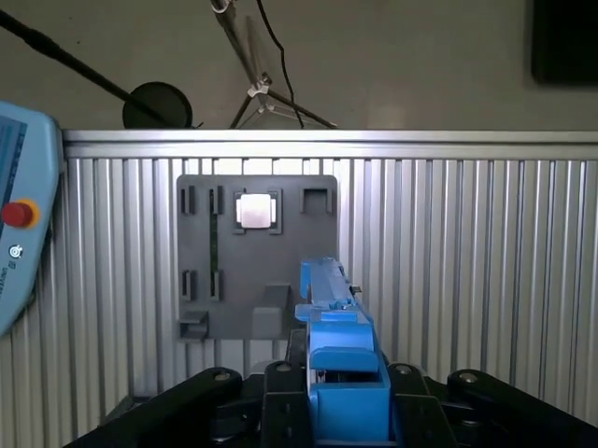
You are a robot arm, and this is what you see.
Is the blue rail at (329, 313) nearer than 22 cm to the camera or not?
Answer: Yes
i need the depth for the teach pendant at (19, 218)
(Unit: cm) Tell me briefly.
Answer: Somewhere near 42.7 cm.
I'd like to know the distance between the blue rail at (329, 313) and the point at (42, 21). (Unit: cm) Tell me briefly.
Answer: roughly 164.5 cm
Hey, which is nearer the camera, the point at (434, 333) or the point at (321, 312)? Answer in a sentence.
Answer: Pretty sure it's the point at (321, 312).
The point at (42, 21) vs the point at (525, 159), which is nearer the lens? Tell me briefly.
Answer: the point at (525, 159)
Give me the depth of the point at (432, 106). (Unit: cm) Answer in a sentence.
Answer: The camera is 127.5 cm from the point at (432, 106).
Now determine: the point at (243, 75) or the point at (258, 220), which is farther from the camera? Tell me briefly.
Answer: The point at (243, 75), I'd say.
